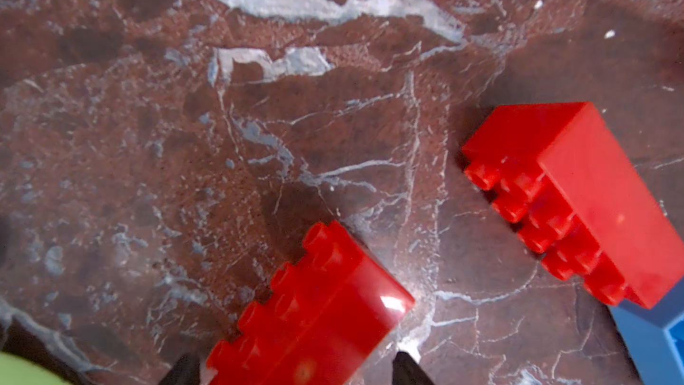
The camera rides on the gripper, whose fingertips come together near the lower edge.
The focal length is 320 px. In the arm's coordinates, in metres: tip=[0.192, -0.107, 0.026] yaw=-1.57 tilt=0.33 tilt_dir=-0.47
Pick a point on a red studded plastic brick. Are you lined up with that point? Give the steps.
Red studded plastic brick: pixel (307, 340)
Spot straight below the gripper: (291, 375)
Error right in the picture ≈ 0.002 m
Error up in the picture ≈ 0.016 m
Picture right, in the arm's axes = (cos(yaw), sin(yaw)) = (cos(-1.57), sin(-1.57)) = (0.001, -1.000)
Picture up, in the arm's axes = (-sin(yaw), cos(yaw)) = (1.000, 0.001)
Move = error right × picture right + error up × picture up = 0.002 × (0.001, -1.000) + 0.016 × (1.000, 0.001) = (0.016, -0.002) m
New position = tip + move = (0.192, -0.107) + (0.016, -0.002) = (0.208, -0.109) m
Length of the move = √(0.016² + (-0.002)²) = 0.016 m
Lined up (within 0.02 m)? 0.016 < 0.02, so yes
